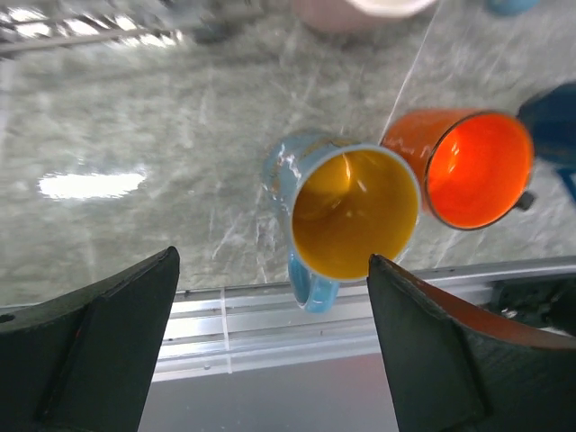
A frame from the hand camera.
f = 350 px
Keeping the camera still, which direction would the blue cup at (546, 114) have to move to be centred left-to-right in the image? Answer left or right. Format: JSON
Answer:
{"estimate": "left"}
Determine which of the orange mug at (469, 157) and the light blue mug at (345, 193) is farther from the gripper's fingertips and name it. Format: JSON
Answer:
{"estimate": "orange mug"}
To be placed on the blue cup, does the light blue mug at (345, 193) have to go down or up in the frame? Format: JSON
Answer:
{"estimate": "up"}
